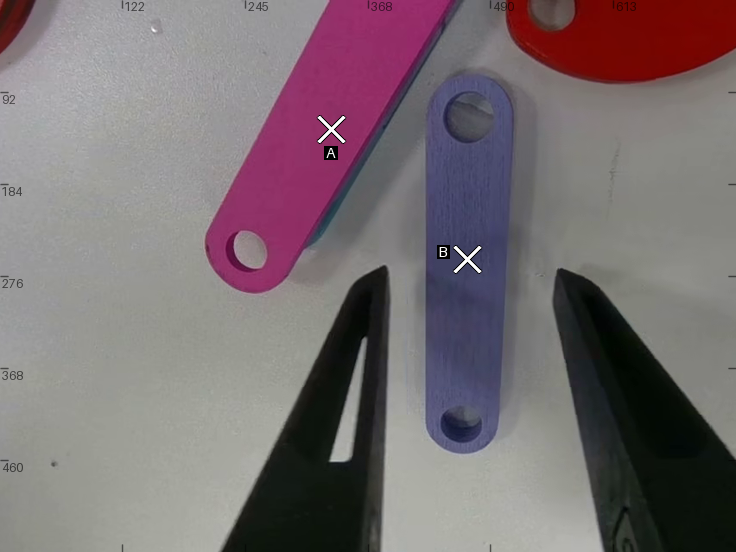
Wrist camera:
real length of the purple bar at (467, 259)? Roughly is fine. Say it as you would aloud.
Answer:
Four inches.
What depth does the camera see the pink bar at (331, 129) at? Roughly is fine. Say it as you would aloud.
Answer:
Five inches.
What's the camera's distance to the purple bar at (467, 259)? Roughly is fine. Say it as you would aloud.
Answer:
Five inches.
